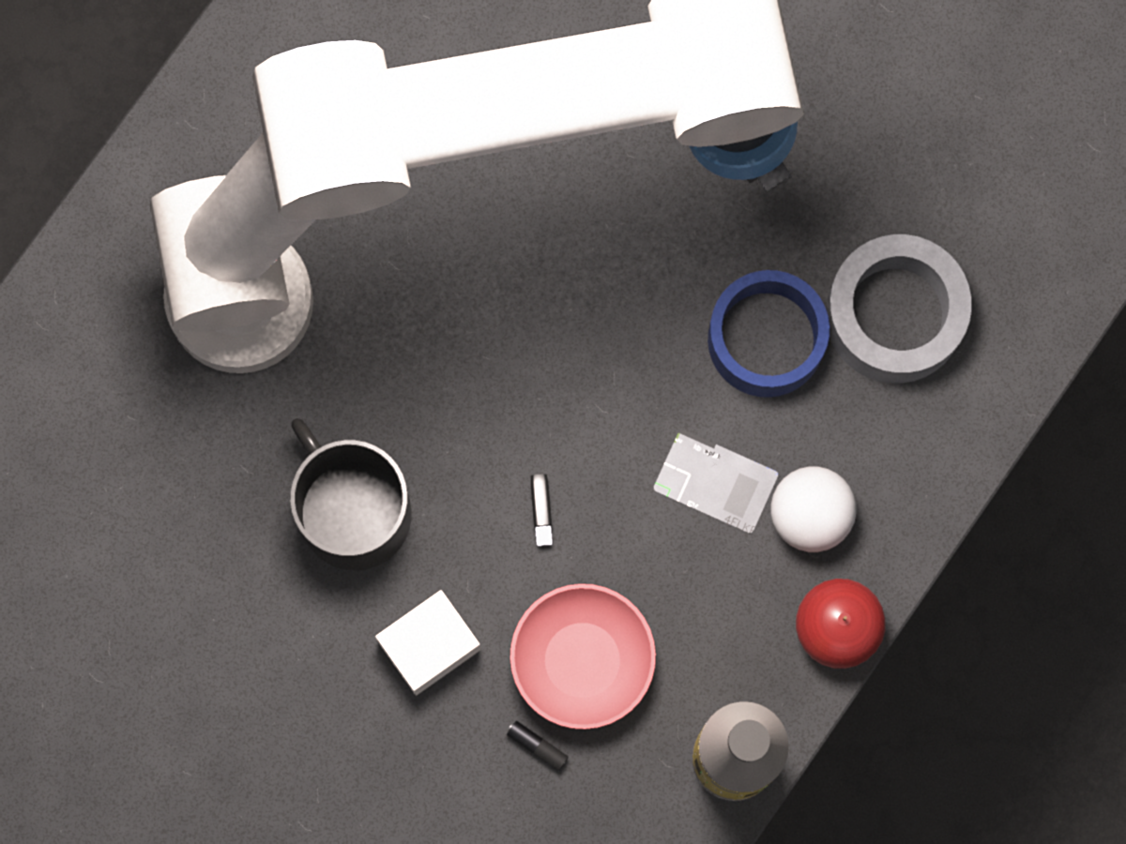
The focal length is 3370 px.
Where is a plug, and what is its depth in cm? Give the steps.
Pixel: (541, 509)
Endpoints: (538, 474), (544, 545)
Size in pixels = sqrt((544 - 538)^2 + (545 - 474)^2) = 71 px
Real size: about 5.6 cm
Distance from the camera = focal length * real size / size in pixels = 3370 * 5.6 / 71 = 265.8 cm
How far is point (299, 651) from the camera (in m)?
2.650
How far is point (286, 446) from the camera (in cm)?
267.7
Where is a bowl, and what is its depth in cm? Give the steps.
Pixel: (583, 655)
Endpoints: (510, 656), (654, 656)
Size in pixels = 654 - 510 = 144 px
Real size: about 11.2 cm
Distance from the camera = focal length * real size / size in pixels = 3370 * 11.2 / 144 = 262.1 cm
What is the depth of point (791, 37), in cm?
273.5
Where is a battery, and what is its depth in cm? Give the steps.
Pixel: (537, 746)
Endpoints: (509, 726), (563, 764)
Size in pixels = sqrt((563 - 509)^2 + (764 - 726)^2) = 66 px
Real size: about 5.1 cm
Distance from the camera = focal length * real size / size in pixels = 3370 * 5.1 / 66 = 260.4 cm
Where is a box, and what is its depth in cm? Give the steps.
Pixel: (428, 642)
Endpoints: (395, 666), (461, 619)
Size in pixels = sqrt((461 - 395)^2 + (666 - 619)^2) = 81 px
Real size: about 6.2 cm
Distance from the camera = focal length * real size / size in pixels = 3370 * 6.2 / 81 = 258.0 cm
